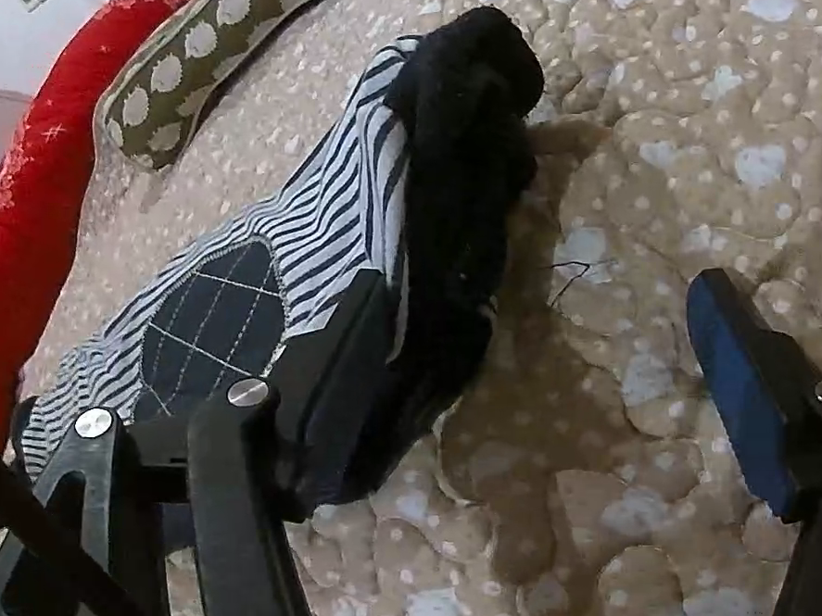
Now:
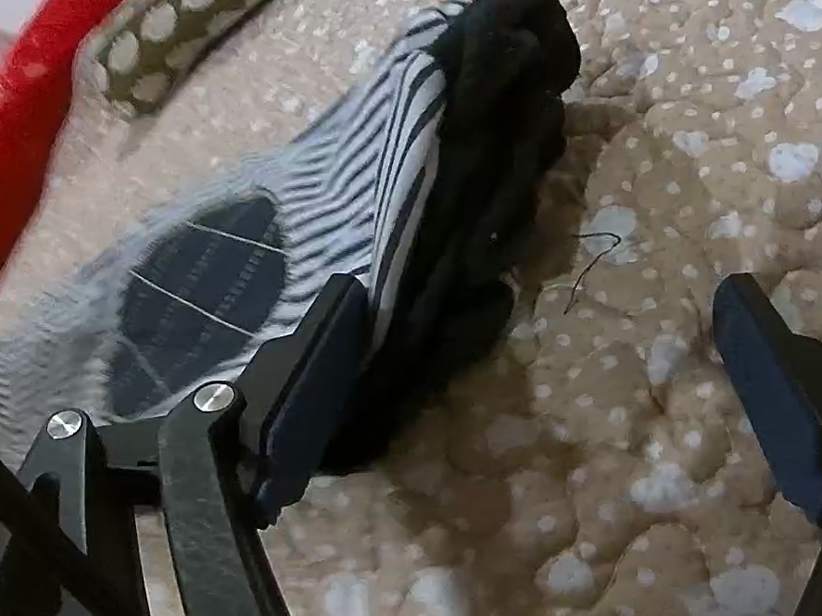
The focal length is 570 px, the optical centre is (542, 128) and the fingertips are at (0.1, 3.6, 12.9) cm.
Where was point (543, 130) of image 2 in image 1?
[507, 160]
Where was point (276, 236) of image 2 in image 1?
[273, 281]
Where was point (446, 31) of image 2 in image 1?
[401, 70]
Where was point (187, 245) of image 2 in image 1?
[197, 294]
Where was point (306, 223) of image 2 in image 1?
[297, 265]
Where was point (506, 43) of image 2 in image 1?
[460, 78]
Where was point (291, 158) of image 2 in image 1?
[282, 203]
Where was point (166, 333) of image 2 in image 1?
[185, 381]
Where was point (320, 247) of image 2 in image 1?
[312, 288]
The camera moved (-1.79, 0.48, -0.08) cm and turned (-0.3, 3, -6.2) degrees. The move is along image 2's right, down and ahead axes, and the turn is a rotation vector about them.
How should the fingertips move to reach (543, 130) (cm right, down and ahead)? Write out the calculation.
Same point in image 1: (507, 160)
Lens distortion: small
Without the rotation = (507, 160) rotated by (0.3, -3, 6.2) degrees = (474, 152)
Shift in x = 474 - 543 = -69 px
Pixels from centre = 474 - 542 = -68 px
Depth = (focal length × move right - pixels from centre × move ahead) / shift = (570 × (-1.79) - (-68) × (-0.08)) / (-69) = (-1020.3 - 5.44) / (-69) = -1025.74 / (-69) = 14.9 cm
Right of the camera = (x - centre x) × depth / focal length = (543 - 542) × 14.9 / 570 = 0.0 cm
Down from the camera = (y - centre y) × depth / focal length = (130 - 128) × 14.9 / 570 = 0.1 cm
From the fingertips = (right, down, depth) - fingertips = (0.0, 0.1, 14.9) - (0.1, 3.6, 12.9) = (-0.1, -3.5, 2.0) cm
Between the fingers? no
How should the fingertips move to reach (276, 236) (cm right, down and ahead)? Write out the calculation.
Same point in image 1: (273, 281)
Lens distortion: too large to triangulate
Estimated depth ≈ 16.4 cm
Right of the camera ≈ -8.4 cm
Down from the camera ≈ 3.4 cm
From the fingertips = (right, down, depth) - fingertips = (-8.4, 3.4, 16.4) - (0.1, 3.6, 12.9) = (-8.5, -0.2, 3.5) cm
Between the fingers? no
